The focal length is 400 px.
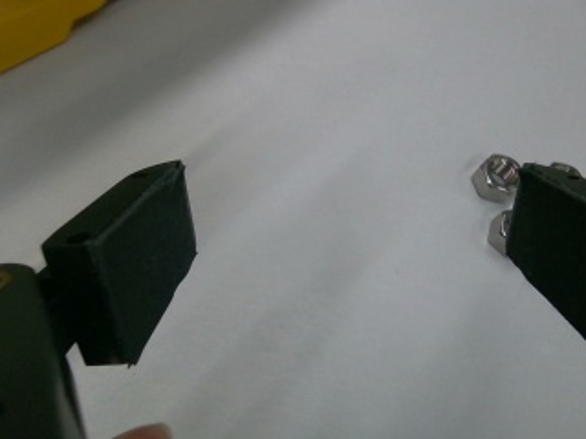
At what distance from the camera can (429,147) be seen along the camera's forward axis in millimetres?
205

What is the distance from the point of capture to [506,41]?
0.24 metres

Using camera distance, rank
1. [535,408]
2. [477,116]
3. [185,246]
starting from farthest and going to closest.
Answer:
1. [477,116]
2. [535,408]
3. [185,246]

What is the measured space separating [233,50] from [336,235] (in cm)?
12.5

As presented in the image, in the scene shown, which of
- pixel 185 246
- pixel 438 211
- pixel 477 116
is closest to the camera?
pixel 185 246

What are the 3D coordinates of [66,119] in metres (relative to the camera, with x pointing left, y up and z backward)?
(0.111, 0.049, -0.206)

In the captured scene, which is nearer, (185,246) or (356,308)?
(185,246)

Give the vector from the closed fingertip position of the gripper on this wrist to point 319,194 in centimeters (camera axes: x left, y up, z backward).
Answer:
(0.1, 0.7, -8.5)

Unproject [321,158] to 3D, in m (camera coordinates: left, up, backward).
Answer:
(-0.015, 0.031, -0.200)

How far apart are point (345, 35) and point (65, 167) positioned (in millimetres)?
168

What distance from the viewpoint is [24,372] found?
0.05 metres

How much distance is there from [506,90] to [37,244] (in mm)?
254

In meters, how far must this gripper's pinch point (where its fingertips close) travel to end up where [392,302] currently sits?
0.08

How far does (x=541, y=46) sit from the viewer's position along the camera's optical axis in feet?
0.79

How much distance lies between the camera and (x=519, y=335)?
16.7 cm

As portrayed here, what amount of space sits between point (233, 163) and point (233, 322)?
7.7cm

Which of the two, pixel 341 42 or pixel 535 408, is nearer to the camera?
pixel 535 408

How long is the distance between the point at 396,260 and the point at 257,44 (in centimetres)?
14.7

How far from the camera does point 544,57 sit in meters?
0.24

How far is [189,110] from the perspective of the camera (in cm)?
21.1

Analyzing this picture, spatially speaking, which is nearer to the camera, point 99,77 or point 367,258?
point 367,258

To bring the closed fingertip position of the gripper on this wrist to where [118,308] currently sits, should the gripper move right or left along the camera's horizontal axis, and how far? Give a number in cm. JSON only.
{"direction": "left", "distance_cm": 4.6}

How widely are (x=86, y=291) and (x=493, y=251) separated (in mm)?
172

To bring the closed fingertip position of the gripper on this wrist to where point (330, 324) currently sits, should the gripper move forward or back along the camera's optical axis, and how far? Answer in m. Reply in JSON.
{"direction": "forward", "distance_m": 0.060}

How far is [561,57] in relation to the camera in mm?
237

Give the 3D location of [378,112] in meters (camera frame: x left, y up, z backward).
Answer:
(-0.047, 0.058, -0.214)

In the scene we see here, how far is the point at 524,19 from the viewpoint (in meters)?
0.25
